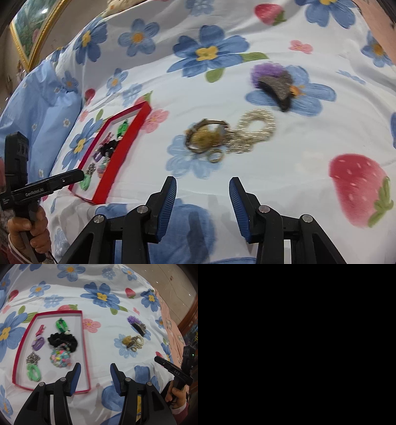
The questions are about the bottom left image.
[INFO] camera depth of pixel <108, 286>: 0.437 metres
[INFO] est. distance pixel <108, 286> to the flowered bedspread @ <106, 333>: 0.426 metres
[INFO] greater camera distance (pixel <104, 392>, pixel <72, 316>): pixel <72, 316>
[INFO] the flowered bedspread @ <106, 333> depth estimate: 0.285 metres
[INFO] pixel <44, 340> range from camera: 0.207 metres
